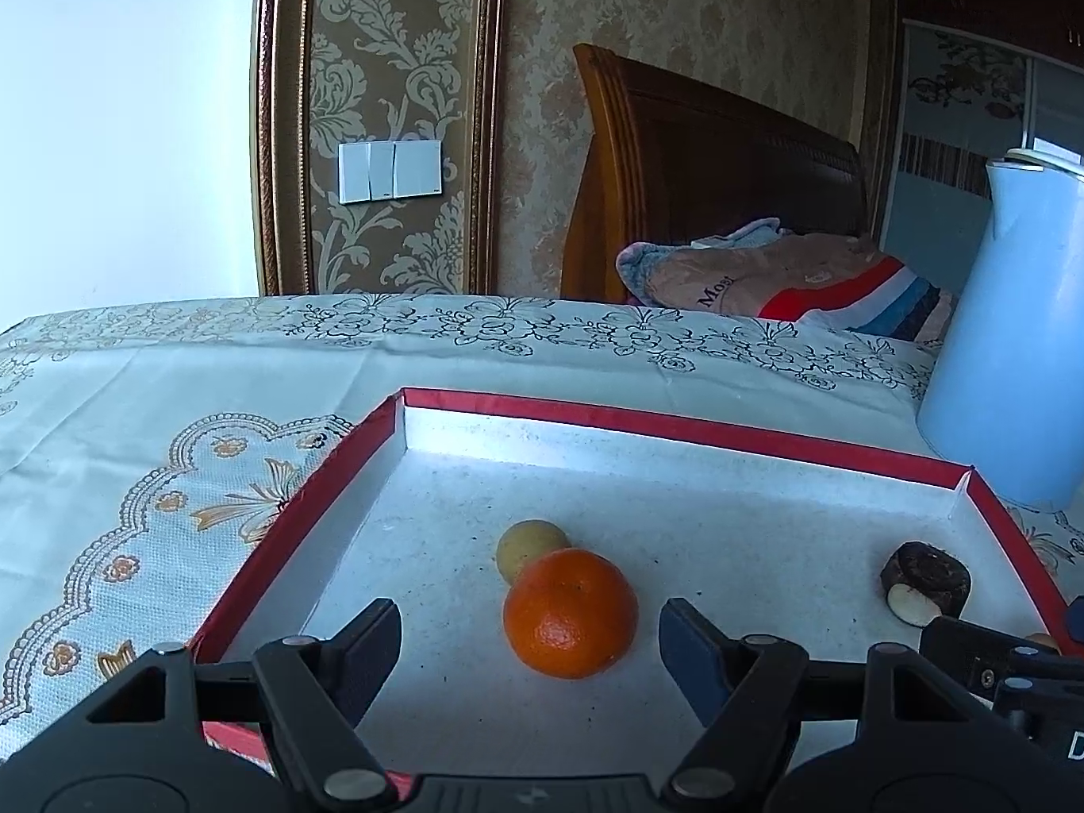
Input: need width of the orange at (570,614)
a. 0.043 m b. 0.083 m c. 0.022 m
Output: a.
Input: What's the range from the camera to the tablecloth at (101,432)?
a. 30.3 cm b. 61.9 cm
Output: a.
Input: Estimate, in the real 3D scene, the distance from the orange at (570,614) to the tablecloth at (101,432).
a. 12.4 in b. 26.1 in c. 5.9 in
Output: a.
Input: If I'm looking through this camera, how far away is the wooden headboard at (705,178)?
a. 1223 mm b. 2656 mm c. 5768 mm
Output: a.
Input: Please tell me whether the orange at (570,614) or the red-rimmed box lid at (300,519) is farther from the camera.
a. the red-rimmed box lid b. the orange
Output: a.
